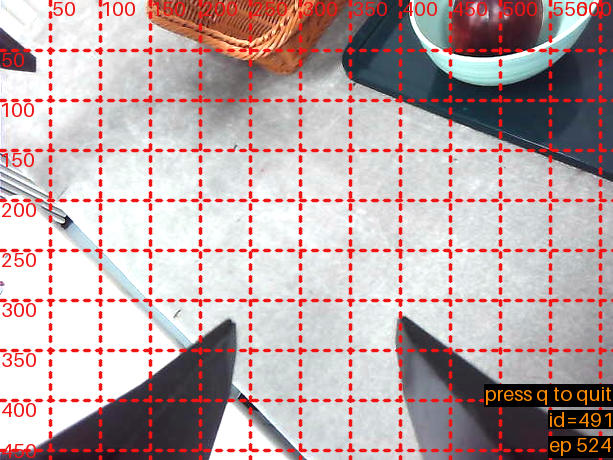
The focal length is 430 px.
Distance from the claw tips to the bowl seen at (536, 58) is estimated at 24 centimetres.
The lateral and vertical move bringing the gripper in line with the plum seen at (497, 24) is 12 centimetres right and 9 centimetres up.
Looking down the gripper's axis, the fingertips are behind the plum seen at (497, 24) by 21 centimetres.
